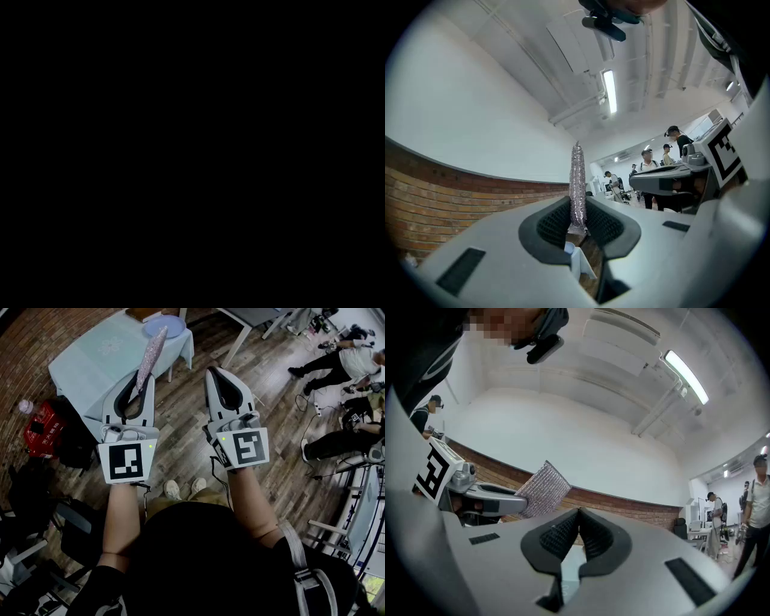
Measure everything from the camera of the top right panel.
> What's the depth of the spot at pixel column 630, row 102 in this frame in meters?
2.69 m
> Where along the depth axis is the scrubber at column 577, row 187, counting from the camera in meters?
0.10 m
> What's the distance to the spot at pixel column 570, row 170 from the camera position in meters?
2.22 m
